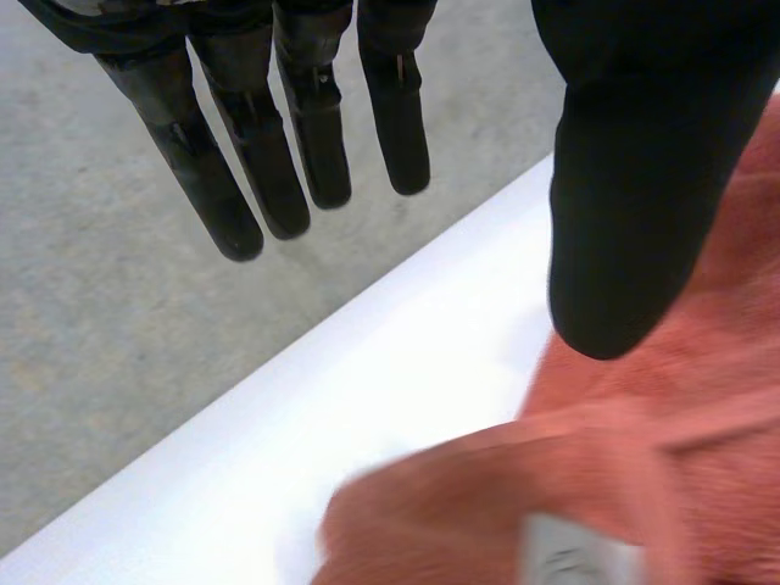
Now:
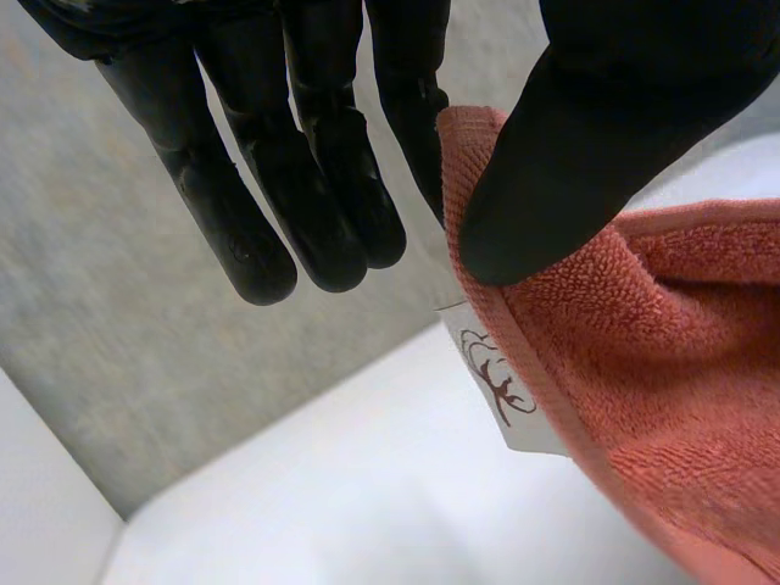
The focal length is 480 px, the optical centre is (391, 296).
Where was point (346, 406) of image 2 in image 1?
[194, 443]
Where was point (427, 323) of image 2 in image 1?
[291, 335]
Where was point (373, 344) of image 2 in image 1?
[229, 366]
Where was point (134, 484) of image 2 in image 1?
out of view
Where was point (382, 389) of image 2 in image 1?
[237, 416]
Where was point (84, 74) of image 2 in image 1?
out of view
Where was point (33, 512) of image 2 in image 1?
out of view
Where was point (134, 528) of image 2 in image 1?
out of view
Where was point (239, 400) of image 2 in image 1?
[53, 458]
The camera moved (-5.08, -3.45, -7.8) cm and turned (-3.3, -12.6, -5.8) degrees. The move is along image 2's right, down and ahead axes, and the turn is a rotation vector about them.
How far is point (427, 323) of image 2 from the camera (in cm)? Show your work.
Match in image 1: (291, 335)
Lens distortion: small
Corrected for the turn = (291, 335) rotated by (3.3, 12.6, 5.8) degrees = (396, 302)
Parallax in x = 396 - 427 = -31 px
Pixels from centre = 396 - 391 = 5 px
Depth = (focal length * move right - pixels from centre * move ahead) / parallax = (480 * (-5.08) - 5 * (-7.8)) / (-31) = (-2438.4 - (-39)) / (-31) = -2399.4 / (-31) = 77.4 cm
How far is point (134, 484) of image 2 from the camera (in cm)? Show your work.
Match in image 1: out of view, so can't triangulate
Depth by eye ~ 67.8 cm
